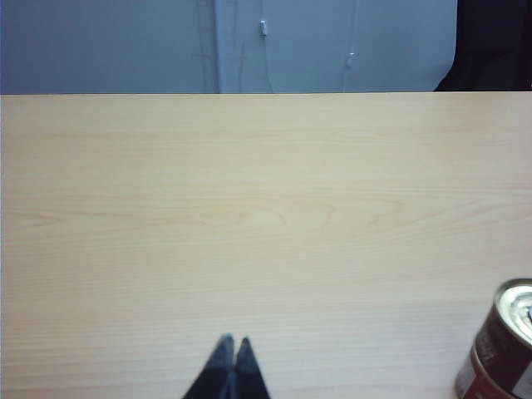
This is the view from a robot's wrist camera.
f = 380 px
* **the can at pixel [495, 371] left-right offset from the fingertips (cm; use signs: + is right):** +12
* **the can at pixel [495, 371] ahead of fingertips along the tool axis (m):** 0.06
